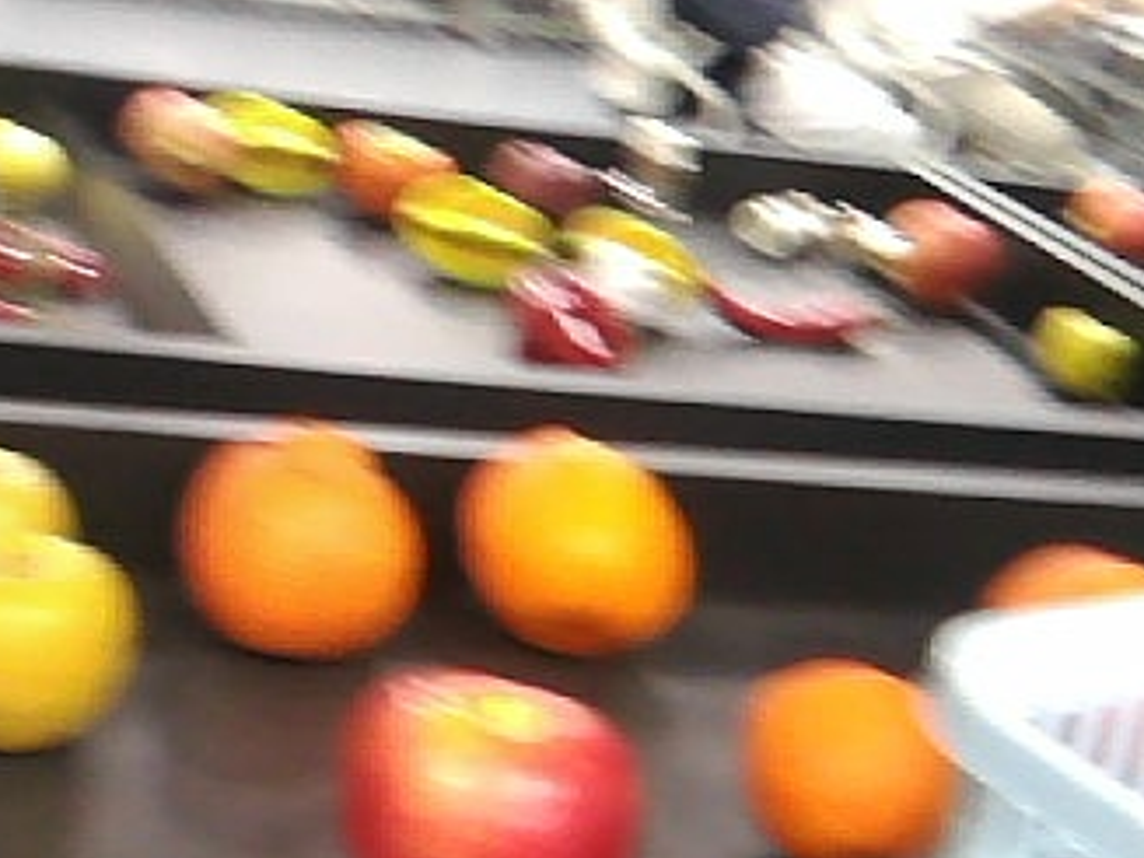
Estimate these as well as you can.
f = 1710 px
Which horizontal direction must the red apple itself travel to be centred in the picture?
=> Right
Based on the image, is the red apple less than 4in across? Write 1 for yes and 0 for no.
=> 1
